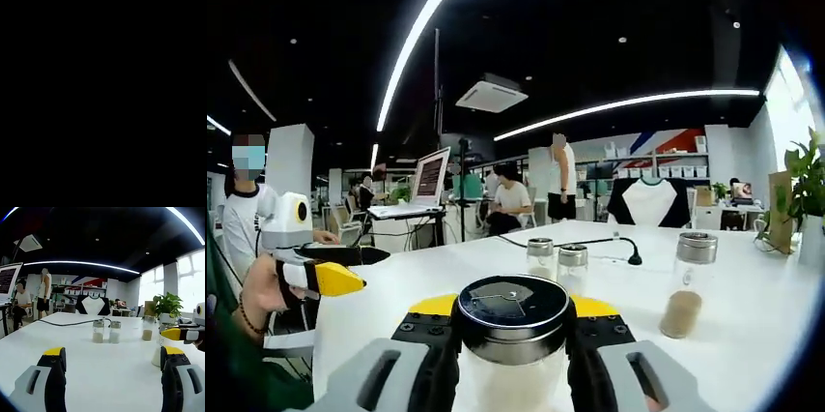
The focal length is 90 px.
Tell me if the potted plant at (169, 304) is beyond 0.48 m from the camera. Yes
what is distance of point (183, 335) to the camera
Tell me briefly. It's about 0.128 m away.
camera-to-point (73, 297) minus camera-to-point (158, 297)? Tell me briefly. About 4.089 m.
Give me the direct distance from the potted plant at (169, 304) to point (73, 297). Tell me briefly. They're about 4.869 m apart.
Compare the depth of the table at (111, 377) and point (87, 292); which is closer to the camera? Tell me briefly. Pretty sure it's the table at (111, 377).
Point (123, 304): more than 6 m from the lens or not? No
